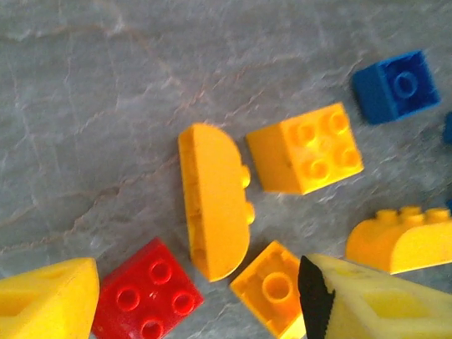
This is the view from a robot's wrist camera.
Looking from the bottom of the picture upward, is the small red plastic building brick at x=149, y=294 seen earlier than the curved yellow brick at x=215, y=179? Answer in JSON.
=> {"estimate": "yes"}
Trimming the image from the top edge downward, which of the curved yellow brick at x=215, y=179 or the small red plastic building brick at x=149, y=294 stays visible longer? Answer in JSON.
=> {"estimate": "the small red plastic building brick"}
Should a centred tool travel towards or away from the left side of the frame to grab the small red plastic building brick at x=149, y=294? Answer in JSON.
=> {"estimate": "towards"}
